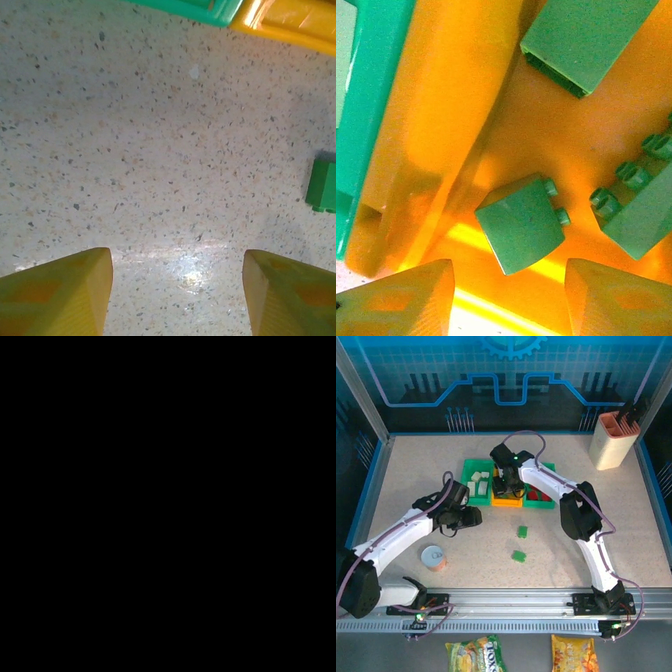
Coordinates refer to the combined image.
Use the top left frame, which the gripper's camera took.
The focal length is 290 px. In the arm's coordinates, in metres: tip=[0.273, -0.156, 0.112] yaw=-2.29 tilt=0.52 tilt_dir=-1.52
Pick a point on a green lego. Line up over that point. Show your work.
Green lego: at (331, 186)
Spot straight below the gripper: (118, 195)
Gap right in the image: about 0.169 m
Gap up in the image: about -0.005 m (measured in the arm's xy plane; from this camera angle, the point appears above the landing spot)
Image right, in the arm's axes = (cos(yaw), sin(yaw)) = (cos(-2.29), sin(-2.29)) = (-0.659, -0.752)
Image up, in the arm's axes = (-sin(yaw), cos(yaw)) = (0.752, -0.659)
Move = gap right * image right + gap up * image up = 0.169 * (-0.659, -0.752) + (-0.005) * (0.752, -0.659) = (-0.115, -0.124) m
New position = tip + move = (0.273, -0.156) + (-0.115, -0.124) = (0.158, -0.280) m
Length of the move = sqrt((-0.115)^2 + (-0.124)^2) = 0.169 m
Lined up before moving (within 0.02 m)? 0.169 >= 0.02, so no
